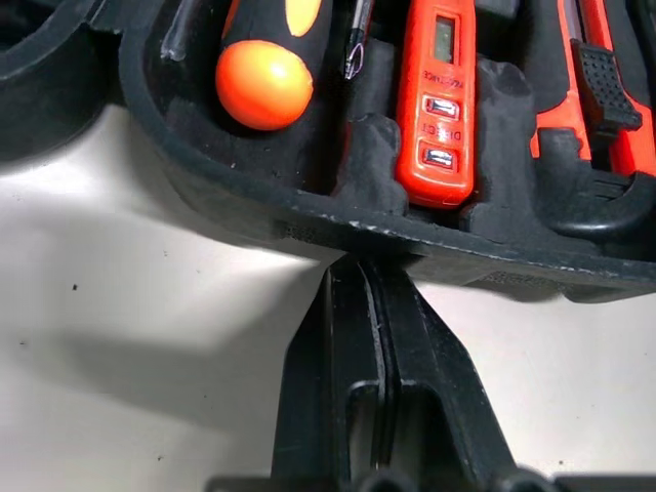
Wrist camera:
the surface at [521, 17]/the surface at [112, 401] closer to camera:
the surface at [112, 401]
the surface at [299, 208]/the surface at [423, 144] closer to camera:
the surface at [299, 208]
the surface at [613, 343]/the surface at [68, 251] closer to camera:
the surface at [68, 251]
lens-to-surface at [109, 370] distance:
8.6 cm
